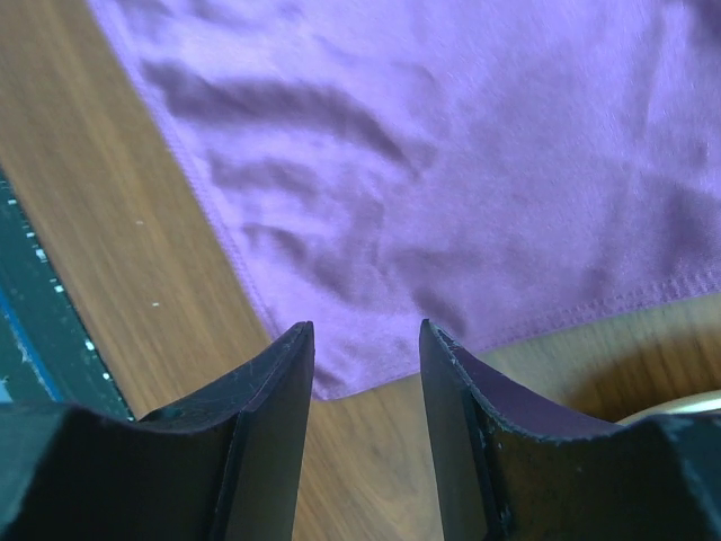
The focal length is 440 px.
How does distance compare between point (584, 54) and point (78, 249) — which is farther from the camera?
point (78, 249)

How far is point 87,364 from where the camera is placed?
30.0 centimetres

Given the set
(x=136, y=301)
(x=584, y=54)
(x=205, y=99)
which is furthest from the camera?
(x=136, y=301)

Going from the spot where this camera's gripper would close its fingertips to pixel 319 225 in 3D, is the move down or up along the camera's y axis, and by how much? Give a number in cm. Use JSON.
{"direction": "up", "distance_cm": 4.2}

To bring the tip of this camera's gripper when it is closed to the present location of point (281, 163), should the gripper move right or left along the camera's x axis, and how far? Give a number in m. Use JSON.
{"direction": "left", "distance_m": 0.040}

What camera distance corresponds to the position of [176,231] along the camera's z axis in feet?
0.787

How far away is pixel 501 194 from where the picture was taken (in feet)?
0.574

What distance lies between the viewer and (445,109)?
0.173 m

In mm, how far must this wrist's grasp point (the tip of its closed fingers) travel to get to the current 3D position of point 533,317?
79

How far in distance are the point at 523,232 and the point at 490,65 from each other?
6.4 centimetres

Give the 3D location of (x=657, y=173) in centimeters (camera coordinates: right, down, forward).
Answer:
(10.1, -3.7, 15.4)

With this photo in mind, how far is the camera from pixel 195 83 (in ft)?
0.685

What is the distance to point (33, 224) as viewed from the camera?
0.281m

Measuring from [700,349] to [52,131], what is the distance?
0.337 metres

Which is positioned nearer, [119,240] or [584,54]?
[584,54]

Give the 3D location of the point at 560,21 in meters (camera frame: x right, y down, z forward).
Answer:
(0.066, -0.088, 0.151)

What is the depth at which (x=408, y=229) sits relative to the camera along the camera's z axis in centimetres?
19.3

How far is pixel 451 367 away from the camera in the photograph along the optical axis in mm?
101

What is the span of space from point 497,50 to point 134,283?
0.757ft

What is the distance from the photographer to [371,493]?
0.809ft

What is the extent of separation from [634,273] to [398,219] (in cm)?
9.5

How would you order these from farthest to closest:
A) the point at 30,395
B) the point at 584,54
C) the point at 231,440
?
the point at 30,395
the point at 584,54
the point at 231,440

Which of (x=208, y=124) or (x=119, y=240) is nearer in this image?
(x=208, y=124)

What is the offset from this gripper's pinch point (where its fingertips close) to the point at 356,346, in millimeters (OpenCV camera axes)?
(-5, 16, 71)

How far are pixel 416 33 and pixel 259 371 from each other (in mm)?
140

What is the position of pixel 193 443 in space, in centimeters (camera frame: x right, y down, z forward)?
(-2.0, 1.9, 5.0)

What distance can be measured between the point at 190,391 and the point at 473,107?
22.9cm
